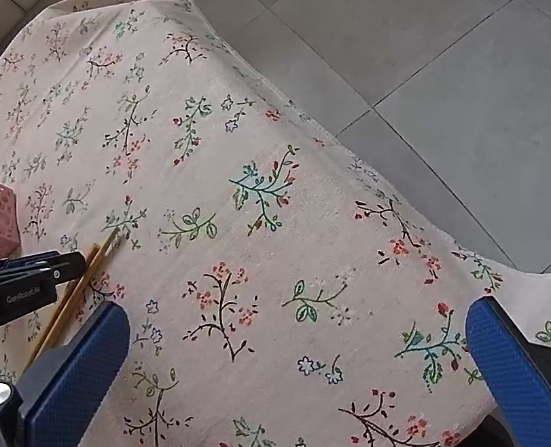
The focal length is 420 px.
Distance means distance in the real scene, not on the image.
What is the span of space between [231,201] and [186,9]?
0.860ft

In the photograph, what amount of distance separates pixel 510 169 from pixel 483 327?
1.332 ft

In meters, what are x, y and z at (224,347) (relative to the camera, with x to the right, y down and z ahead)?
(-0.029, 0.070, 0.227)

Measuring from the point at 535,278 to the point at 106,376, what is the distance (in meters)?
0.223

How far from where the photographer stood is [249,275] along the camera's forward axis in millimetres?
233

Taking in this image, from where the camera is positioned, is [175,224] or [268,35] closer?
[175,224]

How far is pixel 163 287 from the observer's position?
0.255 meters

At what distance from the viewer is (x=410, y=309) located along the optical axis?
0.630 feet

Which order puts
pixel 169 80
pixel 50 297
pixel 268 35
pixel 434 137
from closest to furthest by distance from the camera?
pixel 50 297 → pixel 169 80 → pixel 434 137 → pixel 268 35

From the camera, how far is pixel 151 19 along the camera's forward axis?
35.1cm

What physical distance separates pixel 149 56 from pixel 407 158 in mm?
319

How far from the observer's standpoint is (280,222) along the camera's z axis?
234mm

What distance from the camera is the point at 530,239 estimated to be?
0.401 meters

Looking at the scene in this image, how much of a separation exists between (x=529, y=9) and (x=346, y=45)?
0.931 feet

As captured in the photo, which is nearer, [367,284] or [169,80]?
[367,284]

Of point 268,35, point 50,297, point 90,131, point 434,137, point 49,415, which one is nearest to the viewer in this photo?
point 49,415

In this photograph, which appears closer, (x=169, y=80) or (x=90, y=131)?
(x=169, y=80)

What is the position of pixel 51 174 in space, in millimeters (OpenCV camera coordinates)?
(-207, -41, 344)

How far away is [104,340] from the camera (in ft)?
0.318

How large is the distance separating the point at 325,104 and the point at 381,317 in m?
0.415

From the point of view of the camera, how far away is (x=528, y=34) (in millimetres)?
453

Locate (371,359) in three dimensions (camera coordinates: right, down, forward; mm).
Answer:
(46, 67, 193)

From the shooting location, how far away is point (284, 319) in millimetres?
218
